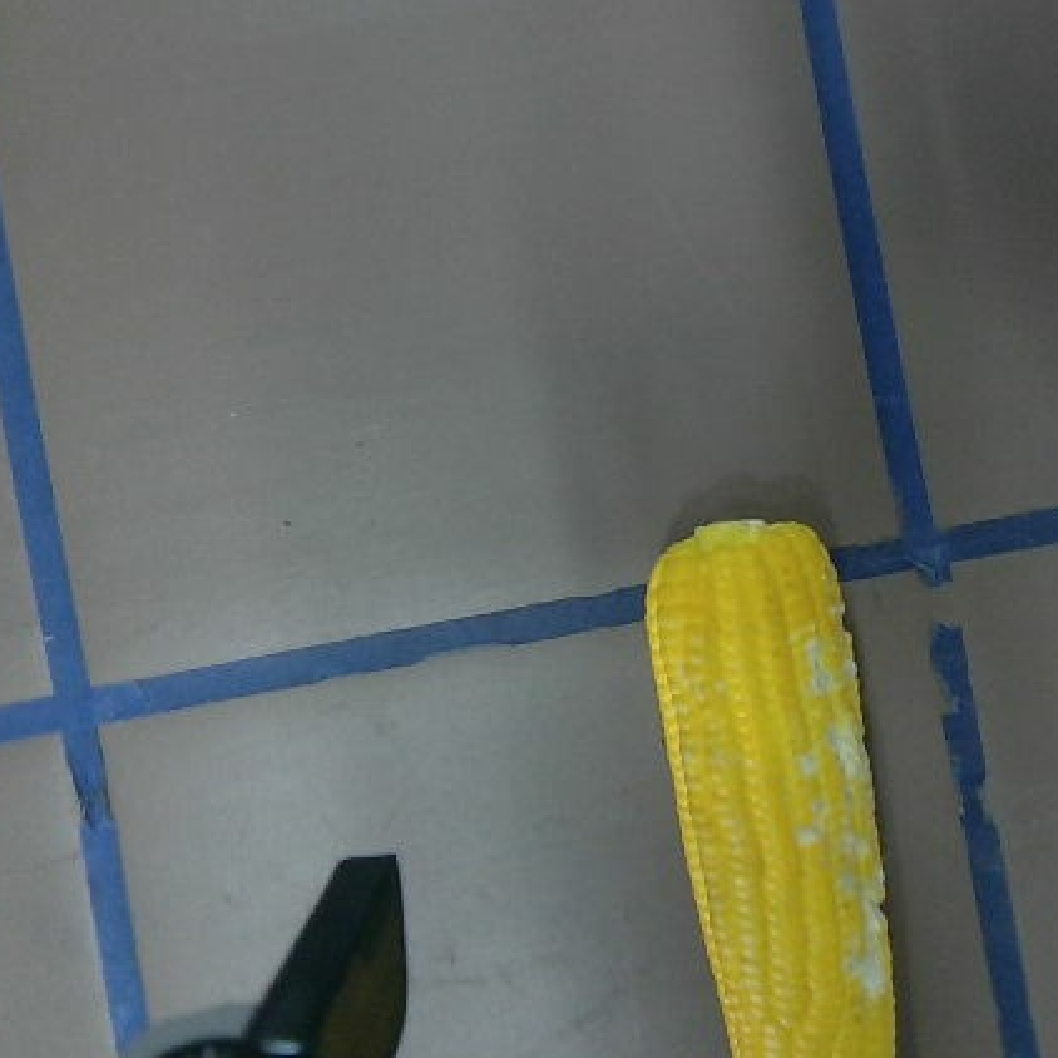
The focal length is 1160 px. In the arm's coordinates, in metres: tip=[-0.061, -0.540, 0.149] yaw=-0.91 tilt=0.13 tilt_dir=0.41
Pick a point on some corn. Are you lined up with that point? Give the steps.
Corn: pixel (755, 670)
Spot straight below the gripper: (693, 705)
Gap right in the image ≈ 0.015 m
Gap up in the image ≈ 0.009 m
Image right, in the arm's axes = (cos(yaw), sin(yaw)) = (cos(-0.91), sin(-0.91)) = (0.614, -0.790)
Image up, in the arm's axes = (-sin(yaw), cos(yaw)) = (0.790, 0.614)
Move = gap right × image right + gap up × image up = 0.015 × (0.614, -0.790) + 0.009 × (0.790, 0.614) = (0.016, -0.006) m
Goal = tip + move = (-0.061, -0.540) + (0.016, -0.006) = (-0.045, -0.546) m
Length of the move = √(0.016² + (-0.006)²) = 0.017 m
Lined up (within 0.02 m)? 0.017 < 0.02, so yes
